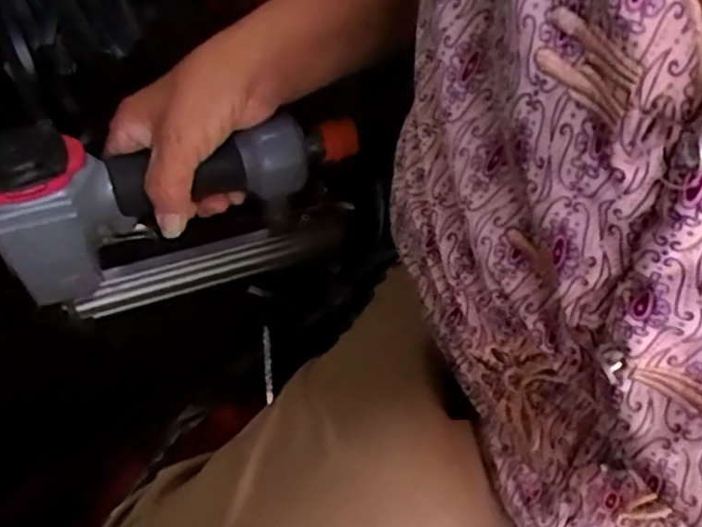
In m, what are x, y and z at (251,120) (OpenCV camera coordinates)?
(-0.060, -0.087, 0.420)

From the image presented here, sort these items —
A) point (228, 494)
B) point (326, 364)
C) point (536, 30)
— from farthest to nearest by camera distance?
point (326, 364), point (228, 494), point (536, 30)

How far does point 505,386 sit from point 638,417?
0.082 meters

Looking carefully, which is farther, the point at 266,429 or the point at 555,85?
the point at 266,429

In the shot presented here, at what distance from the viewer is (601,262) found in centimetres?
21.0

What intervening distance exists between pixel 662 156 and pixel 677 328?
0.164 ft

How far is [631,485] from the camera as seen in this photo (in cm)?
26.8

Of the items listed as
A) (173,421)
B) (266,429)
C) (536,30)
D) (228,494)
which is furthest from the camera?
(173,421)

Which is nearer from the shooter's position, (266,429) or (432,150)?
(432,150)

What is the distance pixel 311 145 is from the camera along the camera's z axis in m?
0.457

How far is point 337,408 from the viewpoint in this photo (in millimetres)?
385

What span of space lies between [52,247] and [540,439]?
28.9 cm

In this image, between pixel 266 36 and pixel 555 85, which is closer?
pixel 555 85

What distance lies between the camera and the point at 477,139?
10.17 inches

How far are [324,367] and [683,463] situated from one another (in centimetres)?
24.1

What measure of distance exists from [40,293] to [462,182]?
0.292 m

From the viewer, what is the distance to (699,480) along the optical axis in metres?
0.214

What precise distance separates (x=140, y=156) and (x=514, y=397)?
27.1 centimetres

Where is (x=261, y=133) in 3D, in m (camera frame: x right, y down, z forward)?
(-0.056, -0.082, 0.435)

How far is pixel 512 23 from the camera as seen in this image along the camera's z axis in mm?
209

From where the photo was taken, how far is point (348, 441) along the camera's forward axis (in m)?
0.366

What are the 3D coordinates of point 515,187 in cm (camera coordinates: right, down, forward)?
(6.0, -2.8, 25.3)

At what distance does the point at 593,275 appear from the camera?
0.215 m
